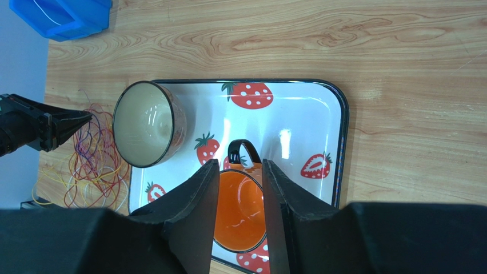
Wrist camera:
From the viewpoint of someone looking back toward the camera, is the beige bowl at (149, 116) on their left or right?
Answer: Right
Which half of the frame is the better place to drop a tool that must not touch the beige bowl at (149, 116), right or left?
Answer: Right
